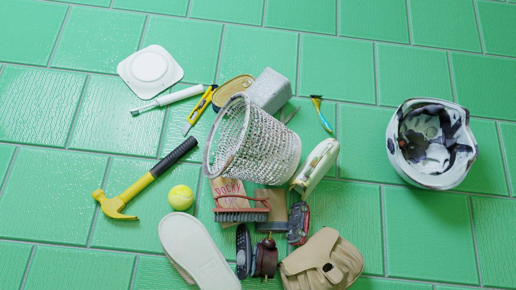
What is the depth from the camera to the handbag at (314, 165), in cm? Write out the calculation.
Edge pixels: (336, 140), (296, 191)
True span across the view ≈ 16.6 cm
Span in the image = sqrt((336 - 296)^2 + (191 - 140)^2) = 65 px
Focal length ≈ 370 px
Distance from the camera = focal length * true span / span in the image = 370 * 16.6 / 65 = 94.5 cm
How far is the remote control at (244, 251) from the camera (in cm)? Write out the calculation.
Edge pixels: (243, 223), (243, 279)
True span across the view ≈ 13.8 cm
Span in the image = 279 - 223 = 56 px
Distance from the camera = focal length * true span / span in the image = 370 * 13.8 / 56 = 91.2 cm
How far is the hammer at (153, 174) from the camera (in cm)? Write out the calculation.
Edge pixels: (94, 199), (197, 140)
True span across the view ≈ 31.3 cm
Span in the image = sqrt((197 - 94)^2 + (199 - 140)^2) = 119 px
Distance from the camera = focal length * true span / span in the image = 370 * 31.3 / 119 = 97.3 cm
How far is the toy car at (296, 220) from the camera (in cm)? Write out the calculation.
Edge pixels: (301, 201), (295, 245)
True span across the view ≈ 11.5 cm
Span in the image = sqrt((301 - 295)^2 + (245 - 201)^2) = 44 px
Distance from the camera = focal length * true span / span in the image = 370 * 11.5 / 44 = 96.7 cm
